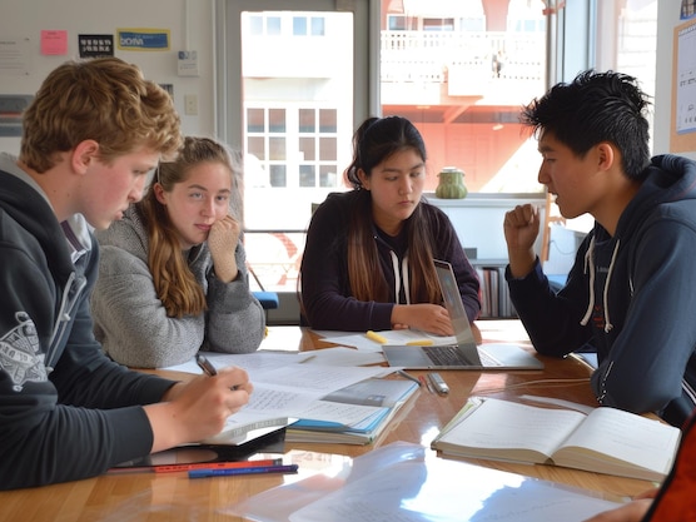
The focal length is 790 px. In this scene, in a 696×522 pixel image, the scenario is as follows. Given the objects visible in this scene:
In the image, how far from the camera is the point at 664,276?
1298 mm

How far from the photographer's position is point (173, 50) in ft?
13.9

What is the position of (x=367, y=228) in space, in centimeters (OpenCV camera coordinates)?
(5, -9, 223)

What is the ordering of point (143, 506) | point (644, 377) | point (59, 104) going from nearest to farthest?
point (143, 506) < point (59, 104) < point (644, 377)

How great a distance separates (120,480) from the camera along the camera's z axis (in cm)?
92

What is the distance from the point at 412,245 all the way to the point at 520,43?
286cm

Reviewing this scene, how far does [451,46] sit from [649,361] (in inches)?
142

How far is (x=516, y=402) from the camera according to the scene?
50.7 inches

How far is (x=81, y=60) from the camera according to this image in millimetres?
1090

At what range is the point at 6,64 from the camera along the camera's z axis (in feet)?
13.6

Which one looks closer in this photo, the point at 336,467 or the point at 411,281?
the point at 336,467

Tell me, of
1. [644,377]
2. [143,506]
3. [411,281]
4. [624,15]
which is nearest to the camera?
[143,506]

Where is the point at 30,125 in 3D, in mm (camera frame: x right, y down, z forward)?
(-420, -179, 1050)

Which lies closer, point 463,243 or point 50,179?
point 50,179

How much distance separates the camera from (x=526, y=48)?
465 centimetres

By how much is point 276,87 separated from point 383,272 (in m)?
2.55

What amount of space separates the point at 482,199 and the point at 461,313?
3.04 meters

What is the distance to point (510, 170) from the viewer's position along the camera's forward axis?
15.5 ft

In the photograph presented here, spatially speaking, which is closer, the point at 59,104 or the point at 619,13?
the point at 59,104

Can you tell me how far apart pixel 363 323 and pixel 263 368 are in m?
0.55

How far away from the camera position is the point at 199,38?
4.26 metres

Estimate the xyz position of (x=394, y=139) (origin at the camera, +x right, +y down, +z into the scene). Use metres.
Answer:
(0.13, -0.34, 2.21)

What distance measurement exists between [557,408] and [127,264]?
2.87 ft
